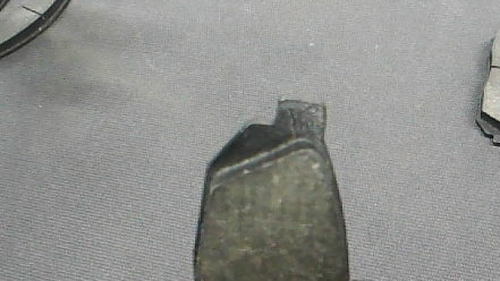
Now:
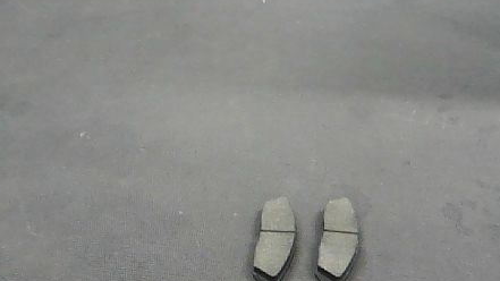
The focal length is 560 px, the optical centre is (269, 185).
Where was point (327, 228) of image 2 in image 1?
[496, 63]
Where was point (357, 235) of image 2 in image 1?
out of view
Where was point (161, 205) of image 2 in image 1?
[289, 35]
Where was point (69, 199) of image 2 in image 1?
[188, 29]
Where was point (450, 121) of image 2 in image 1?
out of view
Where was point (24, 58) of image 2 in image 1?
out of view
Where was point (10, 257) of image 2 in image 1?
[131, 93]
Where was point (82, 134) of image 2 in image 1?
out of view
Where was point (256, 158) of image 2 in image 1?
out of view
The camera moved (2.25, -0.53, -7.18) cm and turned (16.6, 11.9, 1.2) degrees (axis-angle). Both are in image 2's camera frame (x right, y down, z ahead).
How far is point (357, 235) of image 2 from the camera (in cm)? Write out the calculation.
Same point in image 1: out of view, so can't triangulate
Depth: about 52.3 cm
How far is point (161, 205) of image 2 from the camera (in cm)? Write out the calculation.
Same point in image 1: (289, 35)
Lens distortion: small
Corrected for the turn = (289, 35) rotated by (-16.6, -11.9, -1.2) degrees = (171, 201)
Shift in x = 171 - 161 = 10 px
Pixels from centre = 171 - 269 = -98 px
Depth = (focal length * move right - pixels from centre * move ahead) / shift = (560 * 2.25 - (-98) * (-7.18)) / 10 = (1260 - 703.64) / 10 = 556.36 / 10 = 55.6 cm
